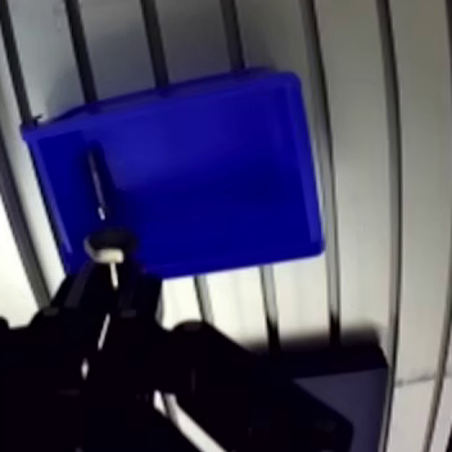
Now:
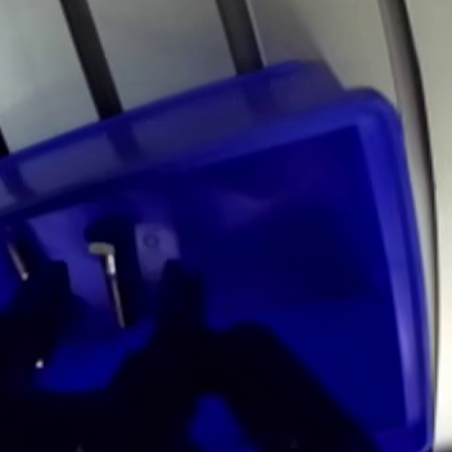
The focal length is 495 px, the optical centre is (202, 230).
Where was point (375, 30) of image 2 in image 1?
[302, 52]
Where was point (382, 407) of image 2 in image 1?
[297, 233]
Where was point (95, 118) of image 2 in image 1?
[153, 84]
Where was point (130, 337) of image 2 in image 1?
[152, 215]
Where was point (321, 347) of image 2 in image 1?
[265, 216]
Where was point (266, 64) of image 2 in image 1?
[246, 66]
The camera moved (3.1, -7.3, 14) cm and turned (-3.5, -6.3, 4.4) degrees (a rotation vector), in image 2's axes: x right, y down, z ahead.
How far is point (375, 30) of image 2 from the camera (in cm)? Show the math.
Match in image 1: (302, 52)
Lens distortion: too large to triangulate
Depth by eye ≈ 13.9 cm
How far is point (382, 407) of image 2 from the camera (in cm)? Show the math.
Match in image 1: (297, 233)
Lens distortion: too large to triangulate
Depth by eye ≈ 13.4 cm
